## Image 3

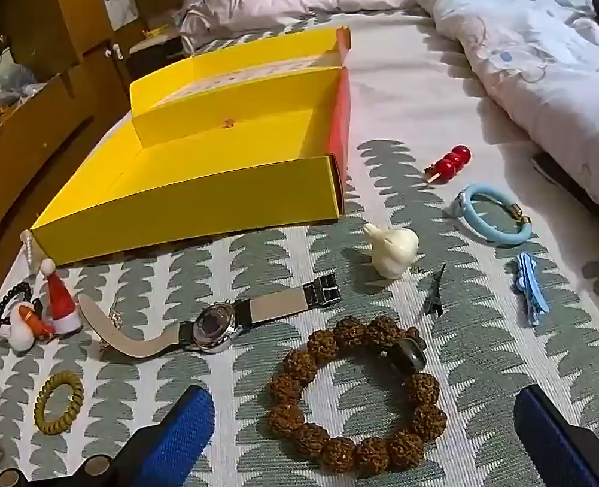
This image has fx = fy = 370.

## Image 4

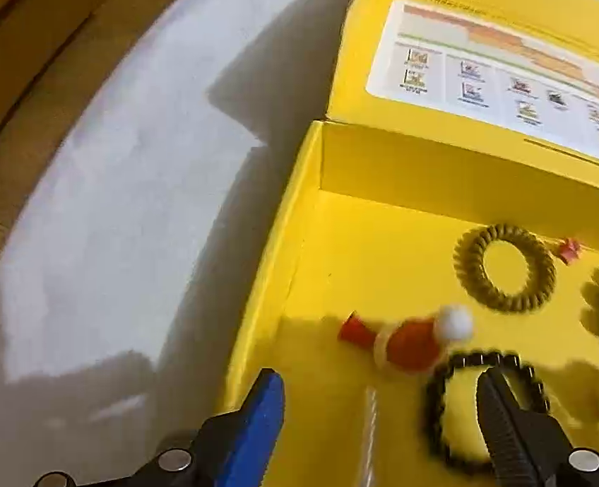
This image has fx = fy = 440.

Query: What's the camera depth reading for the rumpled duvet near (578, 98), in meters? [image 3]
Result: roughly 0.252 m
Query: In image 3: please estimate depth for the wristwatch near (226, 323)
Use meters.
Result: roughly 0.244 m
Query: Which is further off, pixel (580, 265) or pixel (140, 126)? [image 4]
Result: pixel (140, 126)
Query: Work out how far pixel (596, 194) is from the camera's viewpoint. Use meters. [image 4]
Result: roughly 0.201 m
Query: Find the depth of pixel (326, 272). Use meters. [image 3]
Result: roughly 0.257 m
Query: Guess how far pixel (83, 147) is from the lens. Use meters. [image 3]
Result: roughly 1.219 m
